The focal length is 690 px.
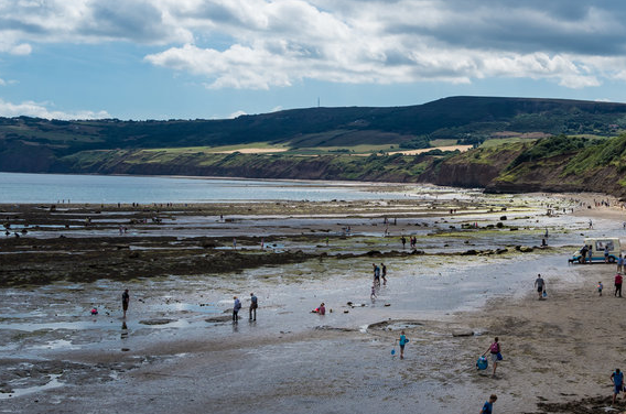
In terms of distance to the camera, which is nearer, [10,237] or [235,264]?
[235,264]

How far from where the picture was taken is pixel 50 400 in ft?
77.7

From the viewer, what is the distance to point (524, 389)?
2346cm

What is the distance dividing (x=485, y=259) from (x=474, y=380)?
3708 centimetres

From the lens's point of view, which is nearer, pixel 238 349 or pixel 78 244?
pixel 238 349

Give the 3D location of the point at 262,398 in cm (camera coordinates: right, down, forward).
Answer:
(-157, 624, 2361)

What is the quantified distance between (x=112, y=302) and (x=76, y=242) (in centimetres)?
3164

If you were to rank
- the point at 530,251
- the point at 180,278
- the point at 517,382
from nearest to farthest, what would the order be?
the point at 517,382 < the point at 180,278 < the point at 530,251

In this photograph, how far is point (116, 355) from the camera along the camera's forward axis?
2936 cm

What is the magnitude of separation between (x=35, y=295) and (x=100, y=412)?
23098 mm

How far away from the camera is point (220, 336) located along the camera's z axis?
32802 millimetres

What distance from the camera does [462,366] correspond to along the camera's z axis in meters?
26.7

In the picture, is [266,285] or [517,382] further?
[266,285]

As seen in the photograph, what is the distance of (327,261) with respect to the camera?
58.6 meters

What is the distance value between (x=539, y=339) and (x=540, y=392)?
782 cm

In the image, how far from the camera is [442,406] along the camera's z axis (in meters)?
22.1

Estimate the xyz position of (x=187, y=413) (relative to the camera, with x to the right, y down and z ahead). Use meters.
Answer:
(-3.73, 6.26, 22.26)

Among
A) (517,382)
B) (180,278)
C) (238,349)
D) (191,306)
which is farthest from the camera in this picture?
(180,278)

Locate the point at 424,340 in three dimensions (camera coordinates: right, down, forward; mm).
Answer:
(5011, 5932, 30850)

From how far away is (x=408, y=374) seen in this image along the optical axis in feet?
83.9

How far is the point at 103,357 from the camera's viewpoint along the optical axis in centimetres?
2895

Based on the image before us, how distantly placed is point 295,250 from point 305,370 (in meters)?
40.3

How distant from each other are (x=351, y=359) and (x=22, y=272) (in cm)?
3170
